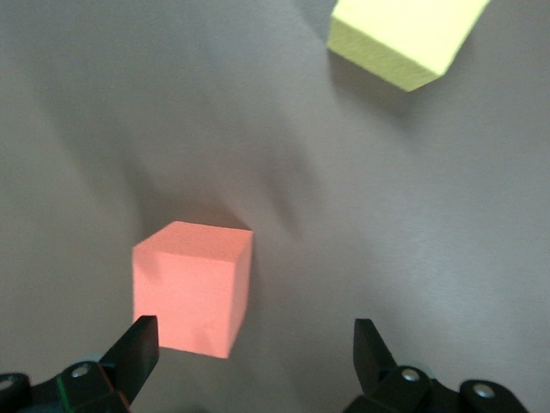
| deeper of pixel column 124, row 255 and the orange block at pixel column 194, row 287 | pixel column 124, row 255 |
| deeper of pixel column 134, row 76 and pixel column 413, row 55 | pixel column 134, row 76 |
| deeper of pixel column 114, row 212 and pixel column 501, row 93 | pixel column 114, row 212 |
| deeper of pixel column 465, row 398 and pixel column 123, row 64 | pixel column 123, row 64 |
